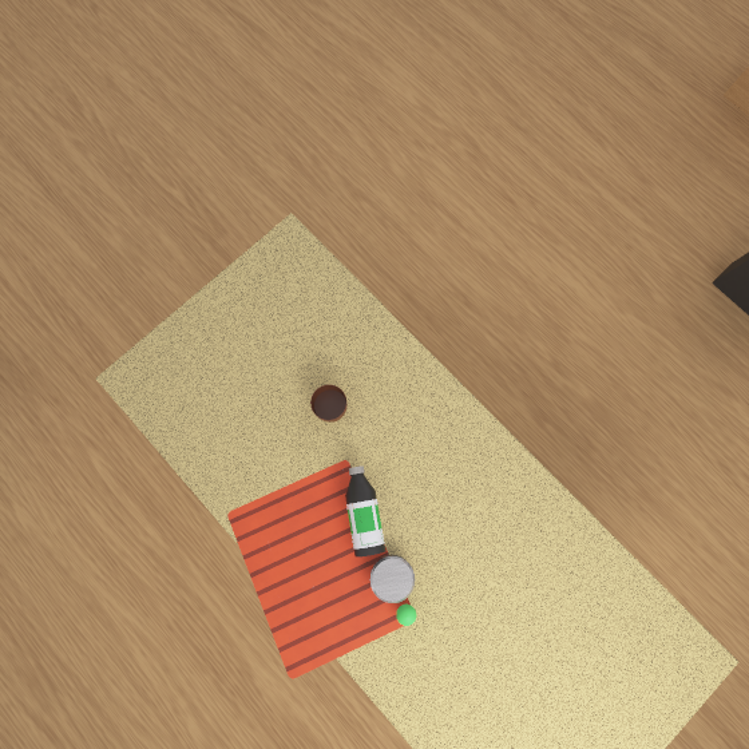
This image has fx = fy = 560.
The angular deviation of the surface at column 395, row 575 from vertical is 90 degrees.
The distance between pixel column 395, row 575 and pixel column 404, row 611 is 7 cm.
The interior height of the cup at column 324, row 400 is 4 cm.
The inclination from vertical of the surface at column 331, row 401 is 90 degrees.
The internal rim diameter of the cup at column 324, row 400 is 7 cm.
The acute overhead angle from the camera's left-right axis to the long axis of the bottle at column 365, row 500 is 80 degrees.
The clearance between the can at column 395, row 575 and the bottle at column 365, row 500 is 1 cm.
